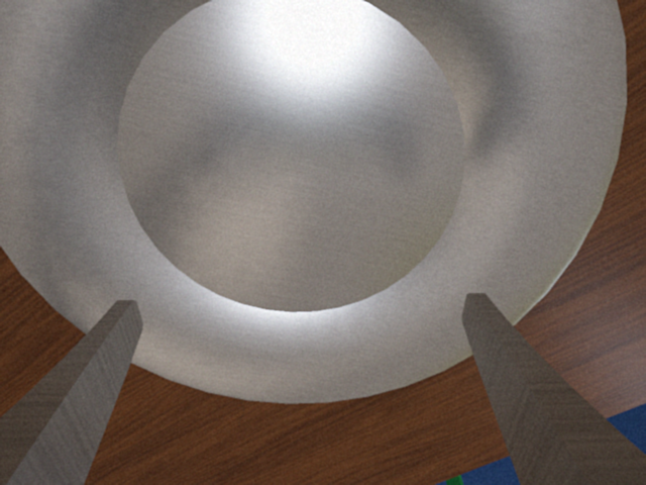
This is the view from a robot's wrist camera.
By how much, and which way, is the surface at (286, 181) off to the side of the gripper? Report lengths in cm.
0.7 centimetres to the left, approximately.

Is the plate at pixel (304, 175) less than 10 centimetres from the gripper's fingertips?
yes

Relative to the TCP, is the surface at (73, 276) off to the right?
no

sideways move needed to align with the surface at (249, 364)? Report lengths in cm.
Close to 3.0 centimetres to the left.

